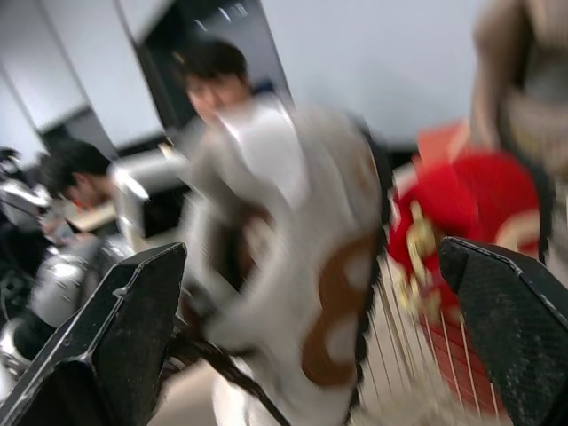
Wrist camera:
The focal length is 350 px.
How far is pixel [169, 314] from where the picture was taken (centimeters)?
Approx. 9cm.
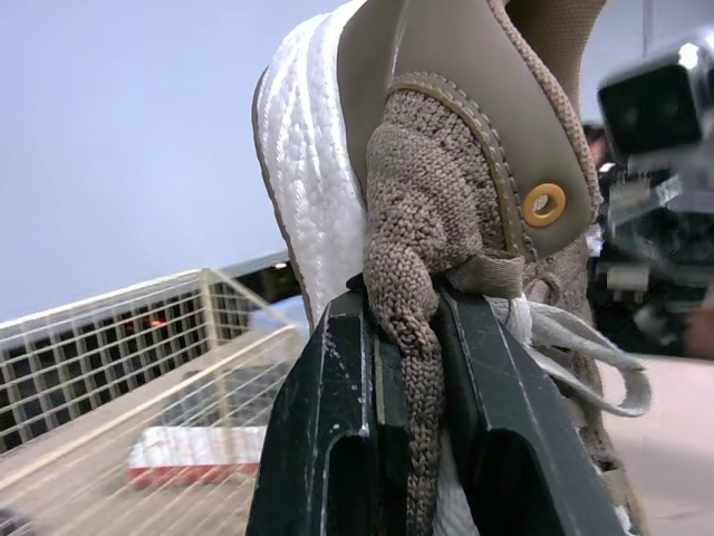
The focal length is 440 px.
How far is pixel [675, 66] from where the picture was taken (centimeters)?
Approx. 18cm.
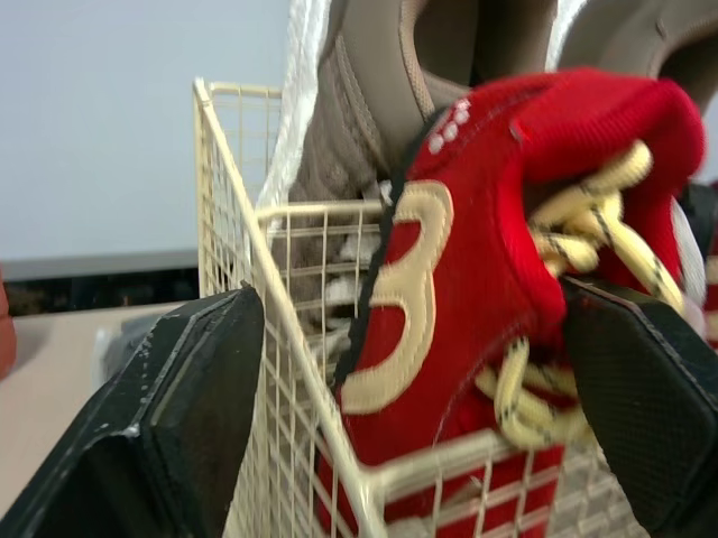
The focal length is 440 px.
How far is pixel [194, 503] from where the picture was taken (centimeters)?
Approx. 6cm.
